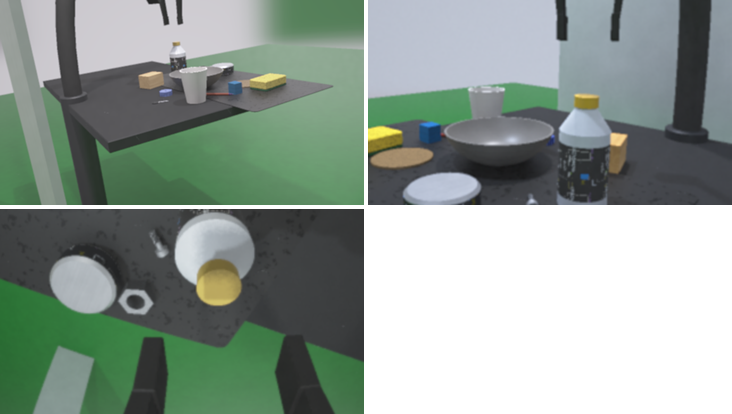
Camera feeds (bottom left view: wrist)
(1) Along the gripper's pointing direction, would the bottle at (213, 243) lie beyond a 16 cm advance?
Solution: no
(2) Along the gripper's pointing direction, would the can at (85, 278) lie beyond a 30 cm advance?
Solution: no
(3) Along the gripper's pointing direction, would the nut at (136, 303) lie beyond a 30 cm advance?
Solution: no
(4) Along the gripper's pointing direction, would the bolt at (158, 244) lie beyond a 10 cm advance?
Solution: yes
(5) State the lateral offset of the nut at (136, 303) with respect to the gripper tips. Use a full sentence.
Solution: The arm's lateral step to align the jaws with the nut at (136, 303) is 9.5 cm left.
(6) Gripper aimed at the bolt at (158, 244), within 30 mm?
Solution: no
